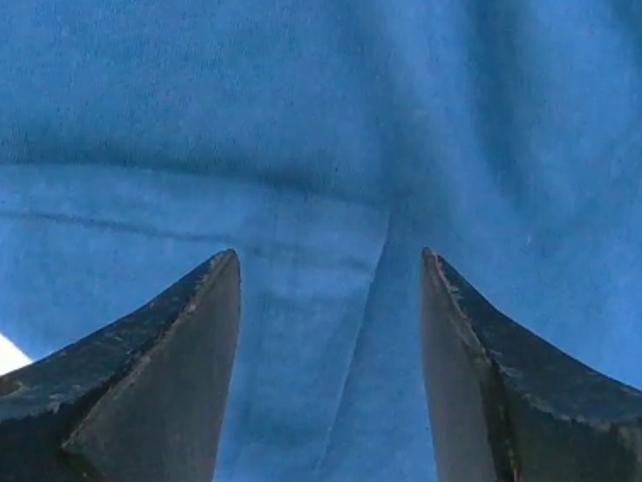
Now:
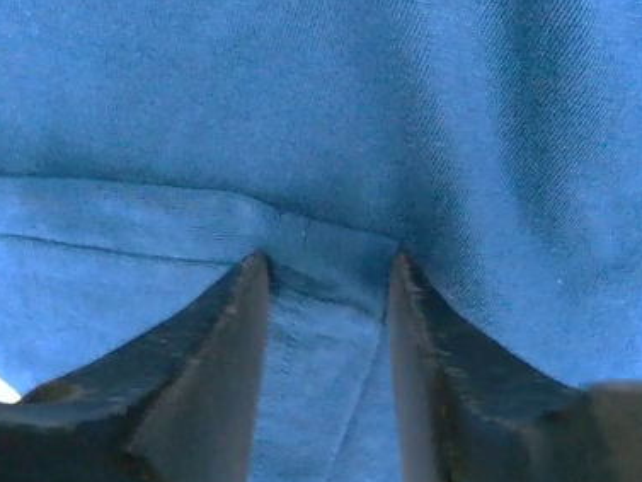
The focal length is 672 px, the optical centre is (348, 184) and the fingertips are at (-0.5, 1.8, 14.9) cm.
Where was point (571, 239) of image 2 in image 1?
[536, 196]
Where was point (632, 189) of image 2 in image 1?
[585, 148]
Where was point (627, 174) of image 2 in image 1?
[579, 134]
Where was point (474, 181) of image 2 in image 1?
[449, 149]
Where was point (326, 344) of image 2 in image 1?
[321, 307]
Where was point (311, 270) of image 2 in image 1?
[306, 240]
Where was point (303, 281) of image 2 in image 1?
[297, 252]
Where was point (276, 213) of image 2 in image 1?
[273, 190]
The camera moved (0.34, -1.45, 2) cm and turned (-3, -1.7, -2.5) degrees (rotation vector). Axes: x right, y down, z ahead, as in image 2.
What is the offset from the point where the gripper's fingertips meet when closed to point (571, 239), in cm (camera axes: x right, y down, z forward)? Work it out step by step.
Same point in image 1: (536, 196)
Lens distortion: small
With the camera's turn undone = (536, 196) rotated by (3, 1.7, 2.5) degrees = (558, 169)
Shift in y = 169 - 239 = -70 px
Pixels from centre = 169 - 184 = -15 px
Depth = (focal length × move down - pixels from centre × move ahead) / shift = (672 × (-1.45) - (-15) × 2) / (-70) = (-974.4 - (-30)) / (-70) = -944.4 / (-70) = 13.5 cm
Right of the camera = (x - centre x) × depth / focal length = (571 - 348) × 13.5 / 672 = 4.5 cm
Down from the camera = (y - centre y) × depth / focal length = (239 - 184) × 13.5 / 672 = 1.1 cm
Offset = (right, down, depth) - fingertips = (4.5, 1.1, 13.5) - (-0.5, 1.8, 14.9) = (5.0, -0.7, -1.4) cm
Between the fingers? no
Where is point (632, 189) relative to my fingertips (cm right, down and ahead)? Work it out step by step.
Same point in image 1: (585, 148)
Lens distortion: small
With the camera's turn undone = (585, 148) rotated by (3, 1.7, 2.5) degrees = (611, 123)
Shift in y = 123 - 189 = -66 px
Pixels from centre = 123 - 184 = -61 px
Depth = (focal length × move down - pixels from centre × move ahead) / shift = (672 × (-1.45) - (-61) × 2) / (-66) = (-974.4 - (-122)) / (-66) = -852.4 / (-66) = 12.9 cm
Right of the camera = (x - centre x) × depth / focal length = (632 - 348) × 12.9 / 672 = 5.5 cm
Down from the camera = (y - centre y) × depth / focal length = (189 - 184) × 12.9 / 672 = 0.1 cm
Offset = (right, down, depth) - fingertips = (5.5, 0.1, 12.9) - (-0.5, 1.8, 14.9) = (6.0, -1.7, -2.0) cm
Between the fingers? no
